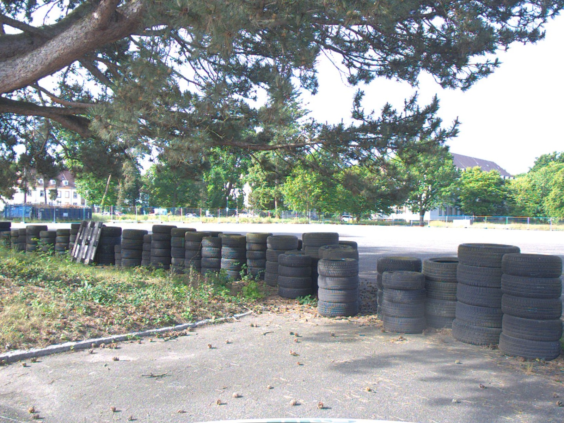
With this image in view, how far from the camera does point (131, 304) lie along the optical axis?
773 cm

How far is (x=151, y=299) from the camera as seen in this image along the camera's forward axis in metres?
8.10

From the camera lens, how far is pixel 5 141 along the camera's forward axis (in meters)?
14.9

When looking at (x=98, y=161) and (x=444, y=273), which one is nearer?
(x=444, y=273)

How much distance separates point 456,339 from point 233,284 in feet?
15.6

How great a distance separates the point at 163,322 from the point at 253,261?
16.7 ft

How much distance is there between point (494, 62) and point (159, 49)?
6.03 metres

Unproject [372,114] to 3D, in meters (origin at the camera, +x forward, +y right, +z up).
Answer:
(11.43, 1.82, 1.85)

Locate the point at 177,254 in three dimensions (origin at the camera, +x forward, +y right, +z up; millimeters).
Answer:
(13836, -2543, -994)

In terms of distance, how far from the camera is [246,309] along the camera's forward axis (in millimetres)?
8771

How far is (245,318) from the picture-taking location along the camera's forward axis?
828cm

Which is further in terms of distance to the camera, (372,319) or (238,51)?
(372,319)

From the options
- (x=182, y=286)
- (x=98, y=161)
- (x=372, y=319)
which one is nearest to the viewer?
(x=372, y=319)

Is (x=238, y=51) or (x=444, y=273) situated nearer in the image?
(x=238, y=51)

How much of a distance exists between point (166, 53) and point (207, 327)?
3.52 metres

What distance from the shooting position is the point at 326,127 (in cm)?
1060

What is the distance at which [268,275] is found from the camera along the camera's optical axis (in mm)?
11759

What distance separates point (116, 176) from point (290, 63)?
12.1 m

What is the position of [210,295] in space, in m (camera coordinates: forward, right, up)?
(8.93, -1.12, -1.26)

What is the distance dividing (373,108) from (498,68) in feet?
9.23

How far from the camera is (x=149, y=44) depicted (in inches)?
218

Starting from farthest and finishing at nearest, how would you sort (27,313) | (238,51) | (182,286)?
(182,286) → (27,313) → (238,51)

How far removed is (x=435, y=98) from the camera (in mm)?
11555
